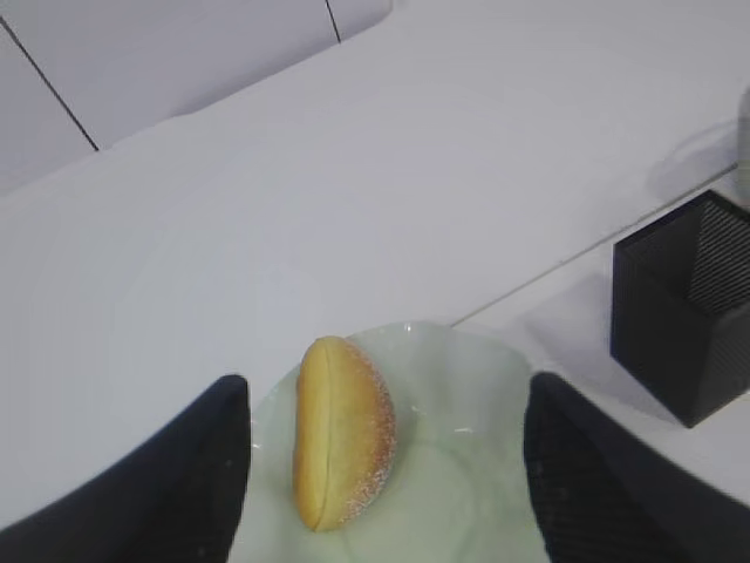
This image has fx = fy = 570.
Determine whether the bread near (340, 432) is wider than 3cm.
yep

